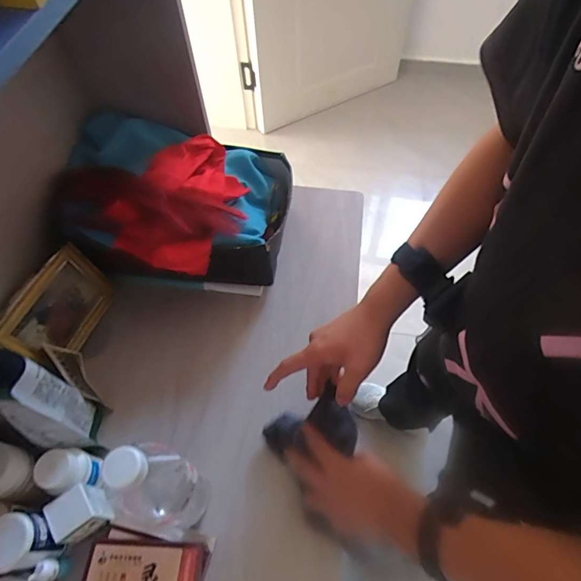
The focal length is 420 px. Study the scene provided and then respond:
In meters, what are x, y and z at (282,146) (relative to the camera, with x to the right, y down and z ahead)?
(-0.037, -0.710, 2.024)

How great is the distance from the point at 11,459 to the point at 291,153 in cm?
186.7

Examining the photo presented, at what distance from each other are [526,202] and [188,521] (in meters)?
0.51

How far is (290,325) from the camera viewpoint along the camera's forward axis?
25.45 inches

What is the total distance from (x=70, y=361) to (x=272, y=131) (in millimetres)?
1651

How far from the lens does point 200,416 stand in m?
0.59

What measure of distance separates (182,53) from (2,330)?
0.47 m

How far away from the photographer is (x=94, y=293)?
24.96 inches

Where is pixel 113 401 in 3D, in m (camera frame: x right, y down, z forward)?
(-0.239, 0.149, 0.581)

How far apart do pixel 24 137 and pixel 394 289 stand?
0.54m

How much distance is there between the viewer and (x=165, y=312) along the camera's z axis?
2.196 feet

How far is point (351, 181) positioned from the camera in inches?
90.10

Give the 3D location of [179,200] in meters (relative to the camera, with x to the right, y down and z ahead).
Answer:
(-0.151, -0.124, 0.574)

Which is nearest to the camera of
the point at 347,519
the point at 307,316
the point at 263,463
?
the point at 347,519

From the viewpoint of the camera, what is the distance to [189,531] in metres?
0.50

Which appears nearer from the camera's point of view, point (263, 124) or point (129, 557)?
point (129, 557)

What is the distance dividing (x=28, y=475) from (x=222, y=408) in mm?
227

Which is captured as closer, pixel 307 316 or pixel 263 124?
pixel 307 316

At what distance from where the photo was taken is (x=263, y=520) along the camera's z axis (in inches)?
20.39

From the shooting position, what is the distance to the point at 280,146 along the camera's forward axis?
2026mm

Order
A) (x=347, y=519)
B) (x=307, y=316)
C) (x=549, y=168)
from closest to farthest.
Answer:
(x=549, y=168) → (x=347, y=519) → (x=307, y=316)

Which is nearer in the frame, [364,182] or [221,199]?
[221,199]

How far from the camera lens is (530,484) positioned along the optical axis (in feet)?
1.76
